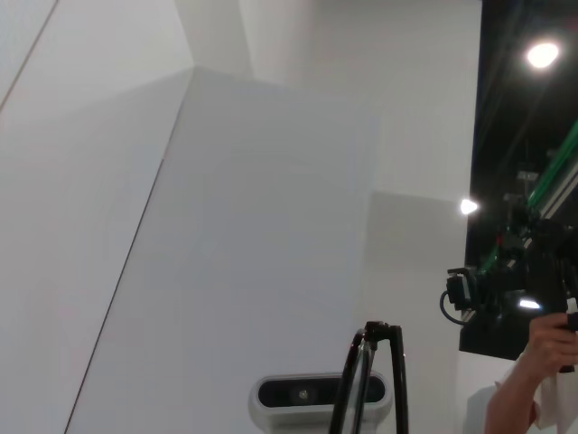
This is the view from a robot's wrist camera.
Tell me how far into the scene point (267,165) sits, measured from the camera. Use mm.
I'd say 1016 millimetres.
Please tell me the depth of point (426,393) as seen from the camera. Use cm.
Looks like 184.5 centimetres.
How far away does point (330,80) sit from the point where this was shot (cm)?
Depth: 243.2 centimetres.
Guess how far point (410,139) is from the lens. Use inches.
Somewhere near 90.7 inches.
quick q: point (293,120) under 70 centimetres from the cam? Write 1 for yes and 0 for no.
0
